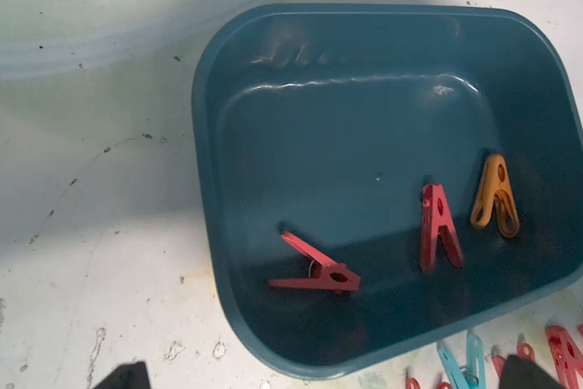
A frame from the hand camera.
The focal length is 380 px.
Side of the dark teal storage box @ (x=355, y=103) with respect to the end effector: left or right? Answer: Right.
how far from the red clothespin @ (x=330, y=275) are the gripper tips right now
Round it. Answer: Approximately 13 cm.
Along the approach axis only, how far from the fingertips to the dark teal storage box? Round it. Answer: Approximately 19 cm.
